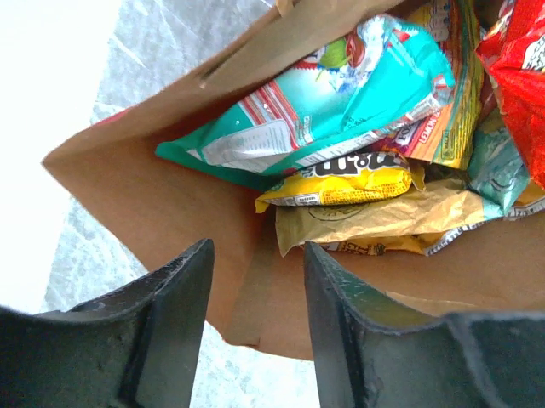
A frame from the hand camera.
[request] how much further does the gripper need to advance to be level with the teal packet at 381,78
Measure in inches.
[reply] Approximately 3.0 inches.
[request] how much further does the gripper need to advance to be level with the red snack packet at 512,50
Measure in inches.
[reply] Approximately 3.0 inches.
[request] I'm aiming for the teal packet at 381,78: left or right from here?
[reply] Right.
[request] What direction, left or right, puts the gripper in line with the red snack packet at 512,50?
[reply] Right.
